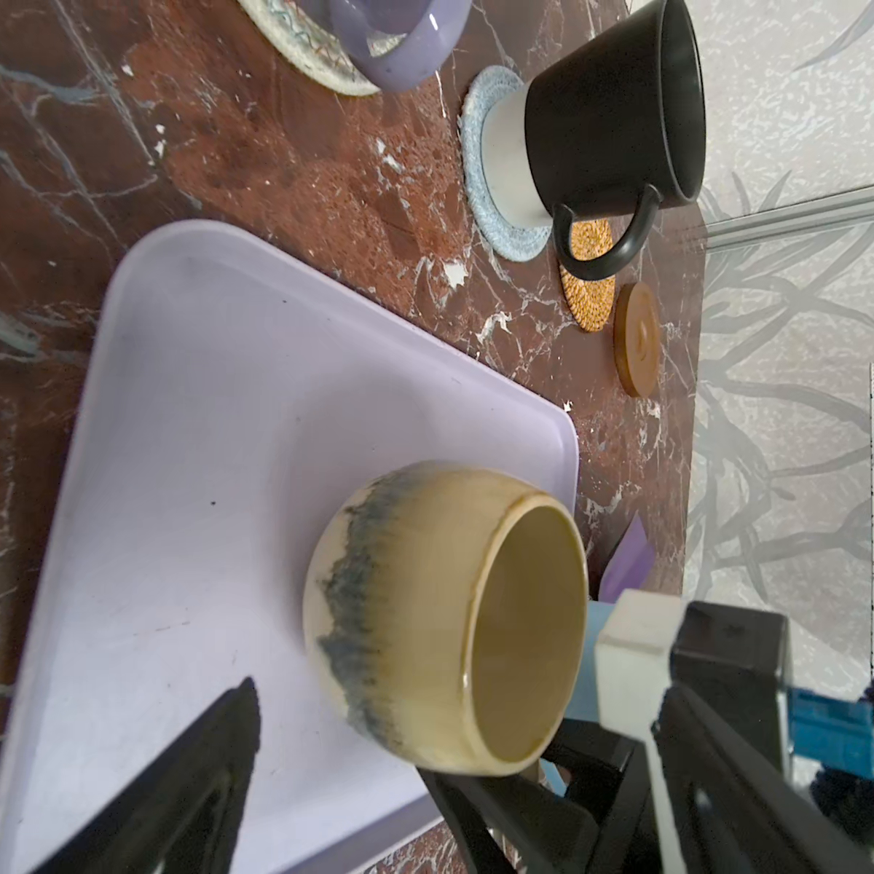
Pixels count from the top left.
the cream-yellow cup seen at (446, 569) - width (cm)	11.0
